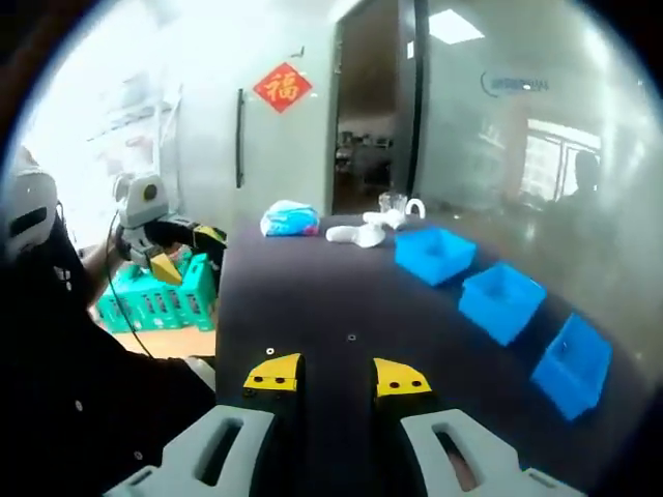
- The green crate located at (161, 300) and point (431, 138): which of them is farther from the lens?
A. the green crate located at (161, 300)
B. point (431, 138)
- A.
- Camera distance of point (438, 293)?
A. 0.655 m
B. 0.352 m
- B.
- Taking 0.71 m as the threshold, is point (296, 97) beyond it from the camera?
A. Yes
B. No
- A.
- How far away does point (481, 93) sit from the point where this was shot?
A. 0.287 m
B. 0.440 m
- B.
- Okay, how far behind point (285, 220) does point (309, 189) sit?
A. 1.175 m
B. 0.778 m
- A.
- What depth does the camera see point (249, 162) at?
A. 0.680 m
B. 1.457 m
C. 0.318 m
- B.
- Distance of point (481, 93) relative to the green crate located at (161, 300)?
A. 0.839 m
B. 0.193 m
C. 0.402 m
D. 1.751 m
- D.
